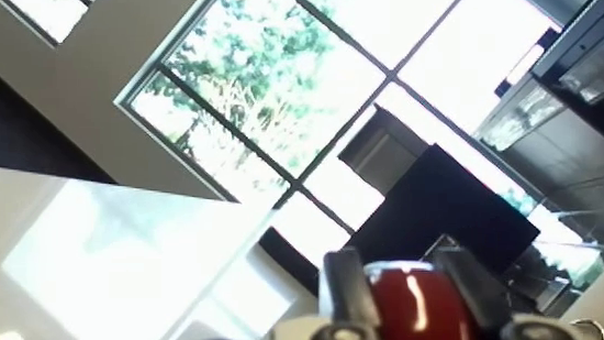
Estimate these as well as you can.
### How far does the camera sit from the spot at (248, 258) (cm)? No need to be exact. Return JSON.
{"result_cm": 120}

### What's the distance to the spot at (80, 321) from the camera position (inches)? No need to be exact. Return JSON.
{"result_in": 19}

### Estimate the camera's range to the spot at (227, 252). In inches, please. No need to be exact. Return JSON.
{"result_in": 43}

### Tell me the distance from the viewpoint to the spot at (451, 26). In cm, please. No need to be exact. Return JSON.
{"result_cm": 450}

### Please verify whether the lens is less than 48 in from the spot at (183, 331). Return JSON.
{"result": true}

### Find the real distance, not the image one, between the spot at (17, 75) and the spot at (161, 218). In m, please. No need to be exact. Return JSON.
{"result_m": 4.03}

